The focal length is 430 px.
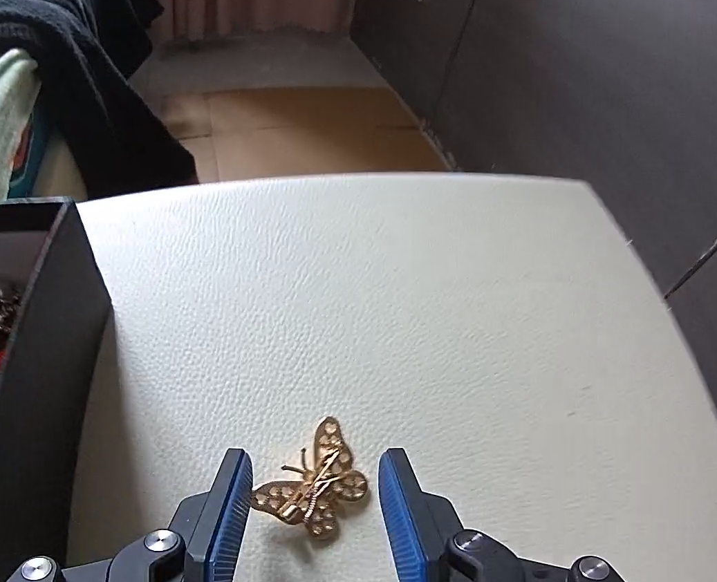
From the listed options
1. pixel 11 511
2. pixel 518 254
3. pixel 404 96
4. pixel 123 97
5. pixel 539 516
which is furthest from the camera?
pixel 404 96

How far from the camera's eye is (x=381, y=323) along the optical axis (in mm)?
175

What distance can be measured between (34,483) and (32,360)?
0.116ft

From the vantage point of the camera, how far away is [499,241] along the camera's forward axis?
0.727 feet

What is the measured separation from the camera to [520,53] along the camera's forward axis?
0.714 m

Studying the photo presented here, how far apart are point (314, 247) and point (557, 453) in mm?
140

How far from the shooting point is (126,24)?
2.313 feet

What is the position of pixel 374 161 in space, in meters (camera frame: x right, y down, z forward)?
(0.041, -0.305, 0.971)

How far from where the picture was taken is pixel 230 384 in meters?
0.146

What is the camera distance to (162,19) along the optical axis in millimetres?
1065

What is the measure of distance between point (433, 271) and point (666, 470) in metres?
0.161

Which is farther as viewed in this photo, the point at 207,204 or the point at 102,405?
the point at 207,204

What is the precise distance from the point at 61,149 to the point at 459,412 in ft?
1.946

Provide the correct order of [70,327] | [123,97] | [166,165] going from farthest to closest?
[166,165]
[123,97]
[70,327]

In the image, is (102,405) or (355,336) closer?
(102,405)

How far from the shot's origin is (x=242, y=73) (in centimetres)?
113.6

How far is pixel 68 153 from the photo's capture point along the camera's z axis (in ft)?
1.584

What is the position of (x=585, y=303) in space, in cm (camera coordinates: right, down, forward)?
(12.5, 0.3, 21.1)

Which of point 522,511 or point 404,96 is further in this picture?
point 404,96

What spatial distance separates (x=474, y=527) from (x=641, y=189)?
0.616m

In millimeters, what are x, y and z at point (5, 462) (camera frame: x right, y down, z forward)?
(-84, 39, 69)

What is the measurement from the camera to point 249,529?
118 mm

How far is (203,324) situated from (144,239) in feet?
0.181
